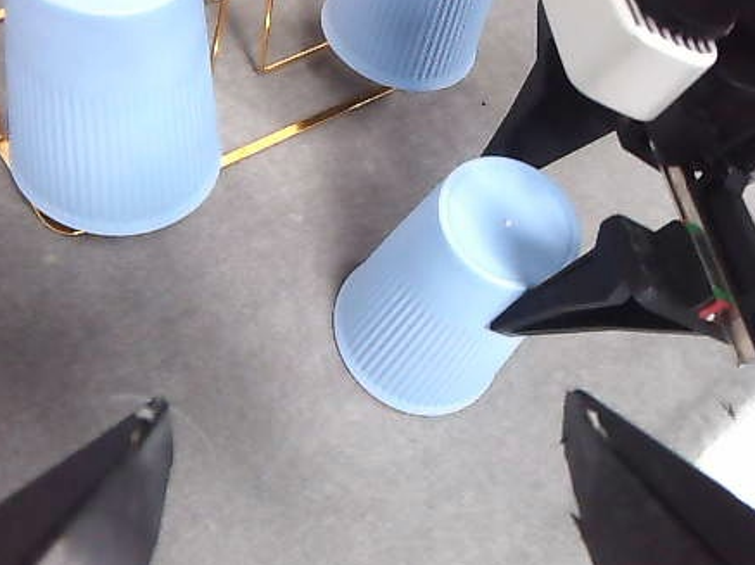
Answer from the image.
Q: Operator question: is the cup at <494, 230> on the right of the gripper? True or false?
A: true
Q: From the tips of the fingers, how far forward along the approach axis is the cup at <494, 230>? Answer in a sentence.
A: The cup at <494, 230> is 148 mm ahead.
